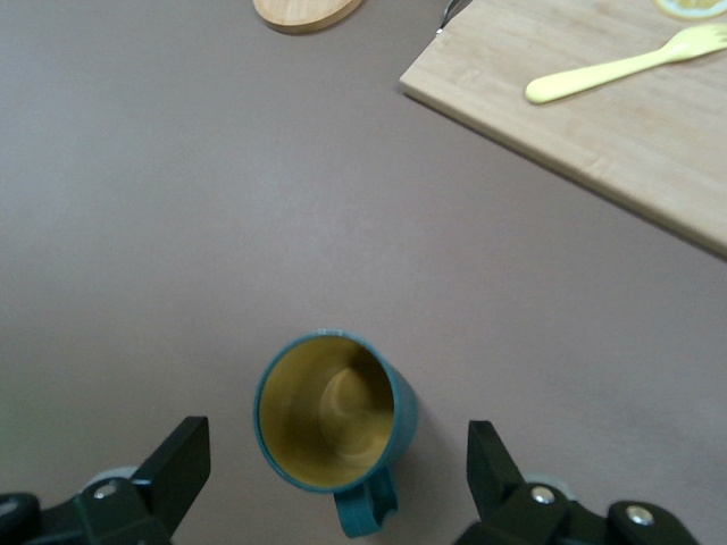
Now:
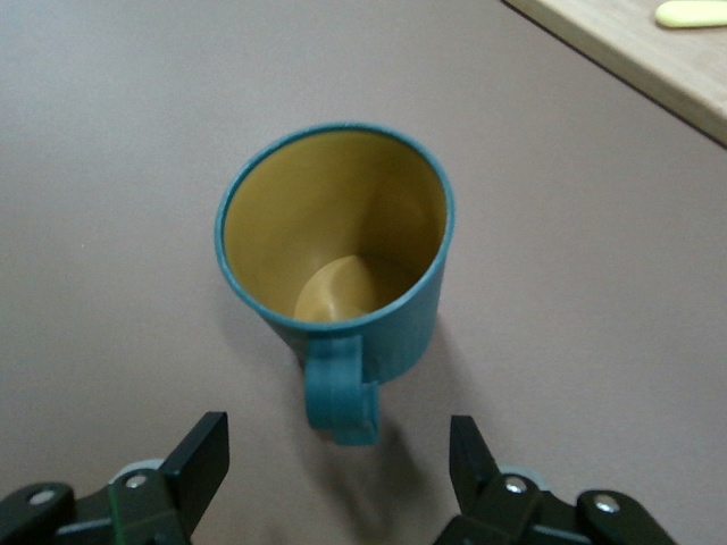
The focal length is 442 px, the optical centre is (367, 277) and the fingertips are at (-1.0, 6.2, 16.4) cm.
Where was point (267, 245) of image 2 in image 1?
[288, 411]
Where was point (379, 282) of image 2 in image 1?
[370, 380]
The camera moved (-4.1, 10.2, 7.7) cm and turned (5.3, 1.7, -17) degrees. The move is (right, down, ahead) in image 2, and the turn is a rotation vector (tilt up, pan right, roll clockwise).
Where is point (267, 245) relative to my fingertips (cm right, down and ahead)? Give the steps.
In image 1: (288, 411)
Lens distortion: small
Without the rotation = (288, 411) rotated by (-5.3, -1.7, 17) degrees = (229, 425)
Disparity in y = 425 - 245 = 180 px
Pixels from centre = 425 - 277 = 148 px
Depth = (focal length * move down - pixels from centre * move ahead) / disparity = (442 * 10.2 - 148 * 7.7) / 180 = (4508.4 - 1139.6) / 180 = 3368.8 / 180 = 18.7 cm
Right of the camera = (x - centre x) * depth / focal length = (267 - 367) * 18.7 / 442 = -4.2 cm
Down from the camera = (y - centre y) * depth / focal length = (245 - 277) * 18.7 / 442 = -1.4 cm
Offset = (right, down, depth) - fingertips = (-4.2, -1.4, 18.7) - (-1.0, 6.2, 16.4) = (-3.2, -7.6, 2.3) cm
Would closing now pinch that exact spot? no
